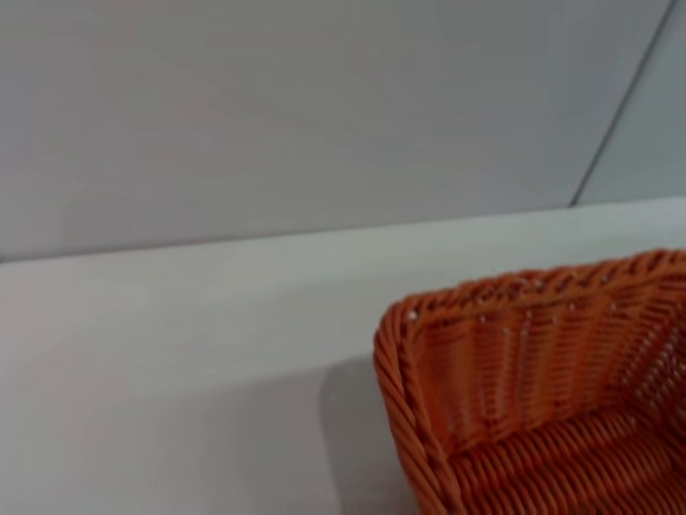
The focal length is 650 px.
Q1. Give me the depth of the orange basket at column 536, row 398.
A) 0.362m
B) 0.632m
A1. A)

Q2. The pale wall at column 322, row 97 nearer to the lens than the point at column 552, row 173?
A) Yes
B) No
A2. A)

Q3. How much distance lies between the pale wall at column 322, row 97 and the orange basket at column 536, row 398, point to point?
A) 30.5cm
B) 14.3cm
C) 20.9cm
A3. C)

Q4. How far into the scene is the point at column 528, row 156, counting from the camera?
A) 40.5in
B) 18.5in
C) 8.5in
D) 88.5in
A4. B)

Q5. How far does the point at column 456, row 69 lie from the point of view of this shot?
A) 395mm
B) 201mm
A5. A)

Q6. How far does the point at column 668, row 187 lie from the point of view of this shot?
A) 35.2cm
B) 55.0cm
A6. B)

